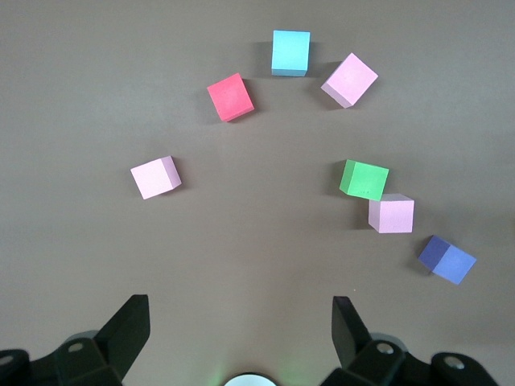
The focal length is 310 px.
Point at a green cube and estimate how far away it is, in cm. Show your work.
Position in the image: (364, 179)
Endpoints: (360, 197), (367, 164)
Apparent size = √((367 - 360)² + (197 - 164)²) = 34 px
True size ≈ 6.0 cm
Distance = focal length · true size / apparent size = 310 · 6.0 / 34 = 54.7 cm
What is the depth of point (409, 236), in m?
0.634
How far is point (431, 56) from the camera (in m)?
0.565
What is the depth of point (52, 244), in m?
0.661
